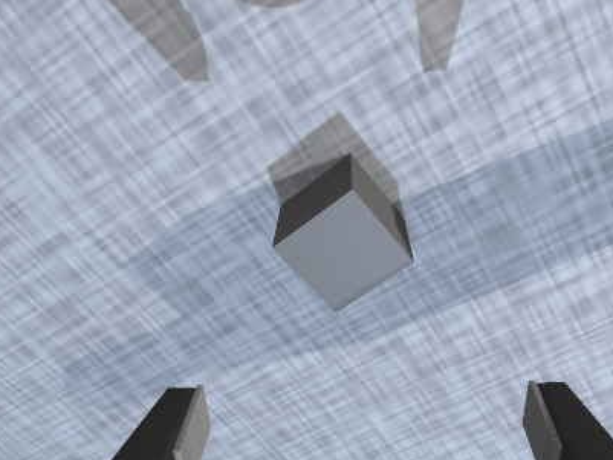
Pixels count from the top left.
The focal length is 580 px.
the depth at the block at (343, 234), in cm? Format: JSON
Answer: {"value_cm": 24.1}
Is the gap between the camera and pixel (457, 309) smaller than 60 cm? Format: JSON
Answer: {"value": true}
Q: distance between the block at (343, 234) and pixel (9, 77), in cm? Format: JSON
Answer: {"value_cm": 16.0}
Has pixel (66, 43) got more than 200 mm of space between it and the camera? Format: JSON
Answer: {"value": true}
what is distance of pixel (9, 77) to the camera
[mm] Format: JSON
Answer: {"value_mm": 263}
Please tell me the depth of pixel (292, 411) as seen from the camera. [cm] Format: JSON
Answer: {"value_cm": 34.7}
